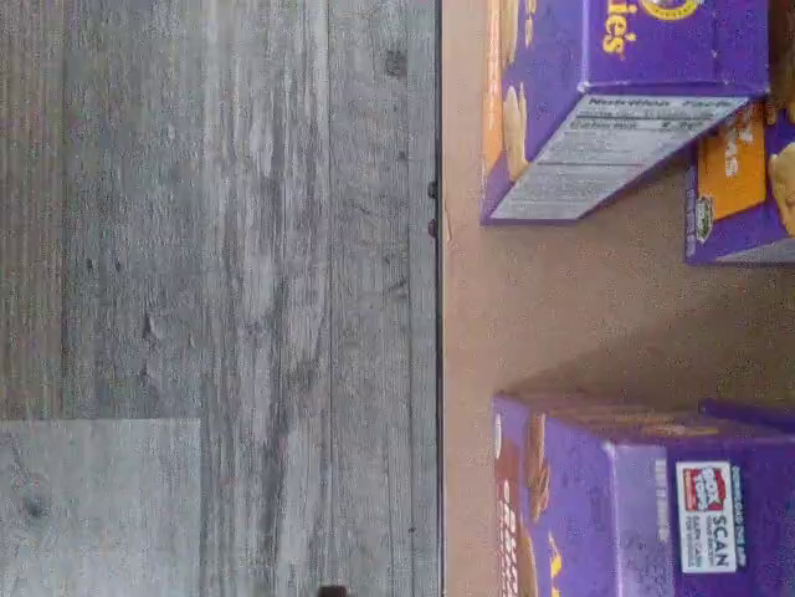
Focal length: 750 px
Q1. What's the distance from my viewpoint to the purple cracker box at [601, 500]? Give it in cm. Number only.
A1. 18.4

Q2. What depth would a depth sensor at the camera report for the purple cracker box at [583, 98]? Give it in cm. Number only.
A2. 18.7

